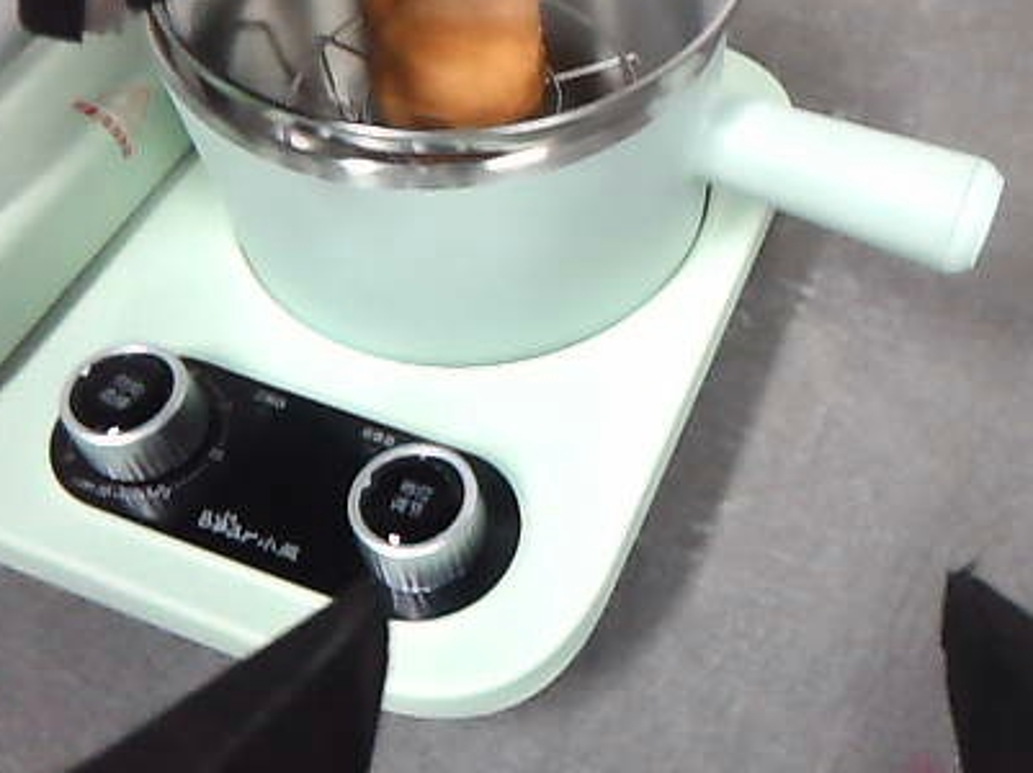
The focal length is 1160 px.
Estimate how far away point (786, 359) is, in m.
0.415
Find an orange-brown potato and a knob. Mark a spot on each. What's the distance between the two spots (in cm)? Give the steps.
Orange-brown potato: pixel (454, 24), depth ≈ 30.6 cm
Knob: pixel (135, 416), depth ≈ 30.7 cm
Difference in the image plane ≈ 13.3 cm
Depth difference = 30.7 - 30.6 = 0.1 cm
Total distance = sqrt(difference in the image plane^2 + depth difference^2) = sqrt(13.3^2 + 0.1^2) = 13.3 cm
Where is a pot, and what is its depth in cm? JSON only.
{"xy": [449, 248], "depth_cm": 29.8}
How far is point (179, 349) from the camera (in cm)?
34.3
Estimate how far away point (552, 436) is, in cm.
33.1
